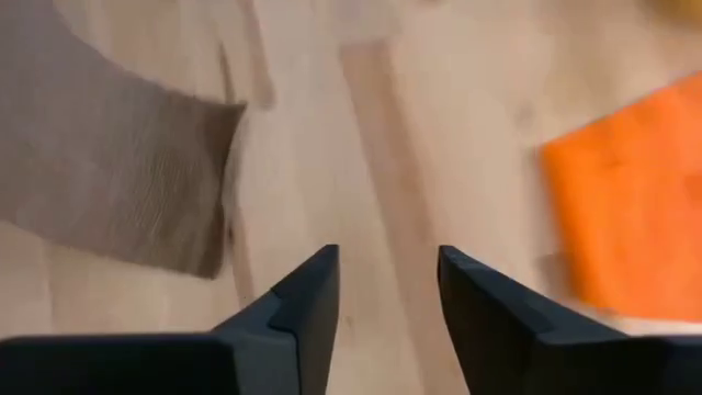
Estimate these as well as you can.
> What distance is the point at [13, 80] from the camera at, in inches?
Seen from the camera, the point at [13, 80] lies at a depth of 7.7 inches.
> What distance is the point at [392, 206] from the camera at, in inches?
Seen from the camera, the point at [392, 206] lies at a depth of 8.3 inches.
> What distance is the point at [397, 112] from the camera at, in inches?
Seen from the camera, the point at [397, 112] lies at a depth of 8.8 inches.
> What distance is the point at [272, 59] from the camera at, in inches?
Seen from the camera, the point at [272, 59] lies at a depth of 8.6 inches.
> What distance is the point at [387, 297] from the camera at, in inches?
Seen from the camera, the point at [387, 297] lies at a depth of 8.0 inches.
